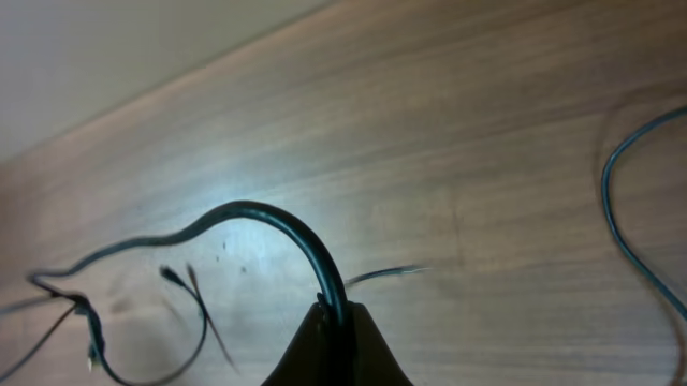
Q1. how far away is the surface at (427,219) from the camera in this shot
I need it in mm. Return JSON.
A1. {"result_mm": 401}

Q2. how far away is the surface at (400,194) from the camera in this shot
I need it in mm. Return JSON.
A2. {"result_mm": 417}

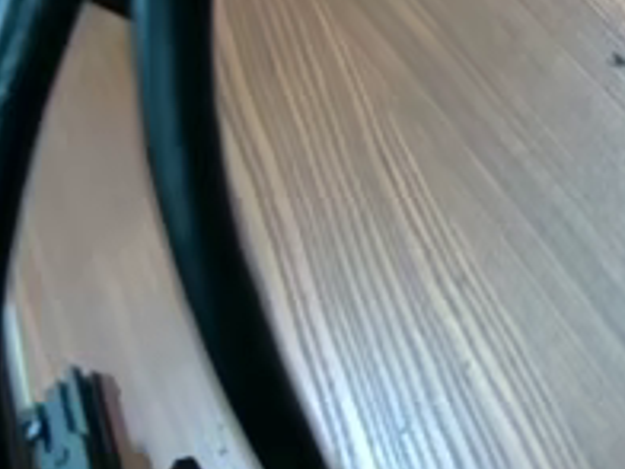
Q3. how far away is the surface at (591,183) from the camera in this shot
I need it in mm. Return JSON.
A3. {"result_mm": 449}

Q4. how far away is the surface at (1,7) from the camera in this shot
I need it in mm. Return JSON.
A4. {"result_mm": 78}

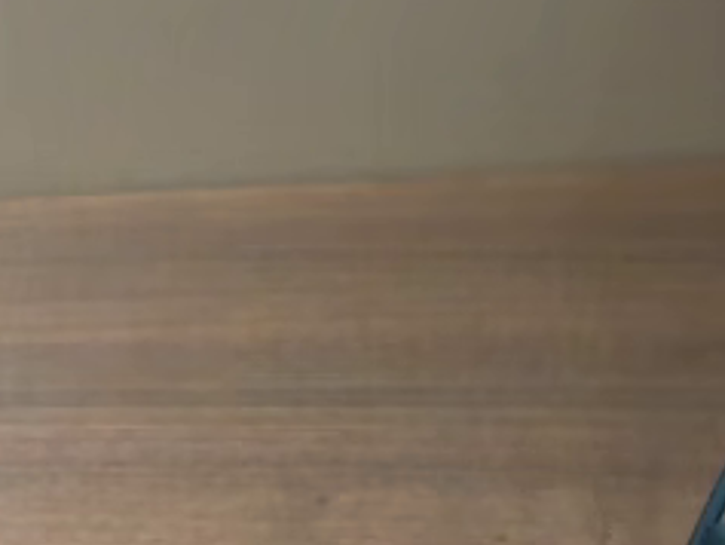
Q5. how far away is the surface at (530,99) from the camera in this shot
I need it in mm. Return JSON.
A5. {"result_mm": 616}

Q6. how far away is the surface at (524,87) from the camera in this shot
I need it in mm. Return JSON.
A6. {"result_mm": 611}

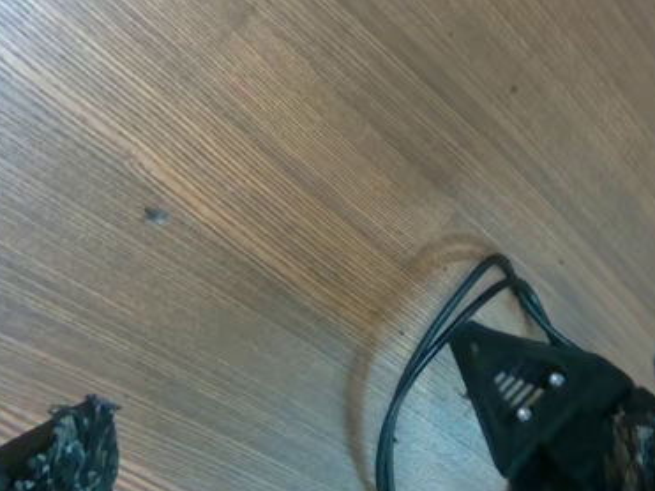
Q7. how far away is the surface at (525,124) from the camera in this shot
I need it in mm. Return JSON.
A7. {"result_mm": 361}

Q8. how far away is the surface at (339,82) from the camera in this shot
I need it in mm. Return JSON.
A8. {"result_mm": 311}

